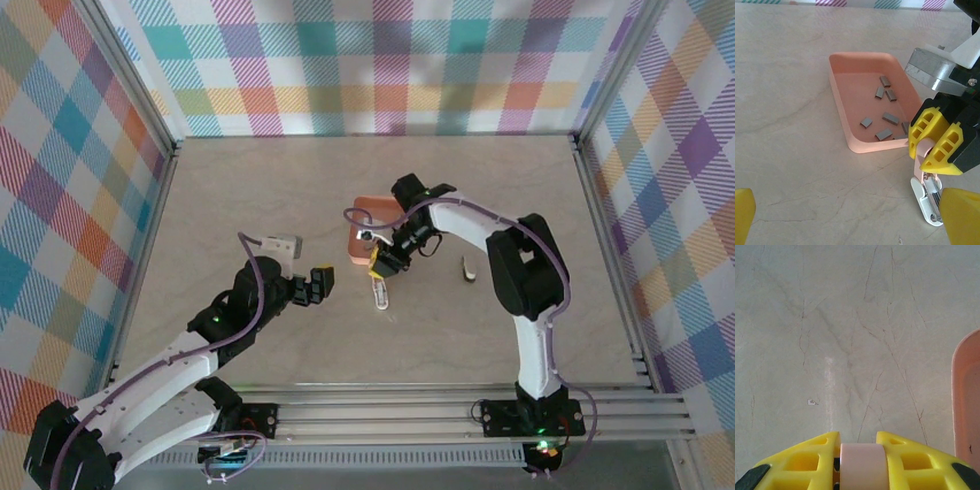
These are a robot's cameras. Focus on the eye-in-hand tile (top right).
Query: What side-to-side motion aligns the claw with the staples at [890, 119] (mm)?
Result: It comes to 74 mm right.
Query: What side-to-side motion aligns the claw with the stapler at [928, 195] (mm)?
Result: It comes to 101 mm right.
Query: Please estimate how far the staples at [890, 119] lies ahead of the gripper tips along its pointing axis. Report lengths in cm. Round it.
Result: Looks like 23 cm.
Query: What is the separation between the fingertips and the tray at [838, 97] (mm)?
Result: About 218 mm straight-line.
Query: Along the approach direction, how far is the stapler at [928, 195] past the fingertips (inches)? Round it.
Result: About 4 in.
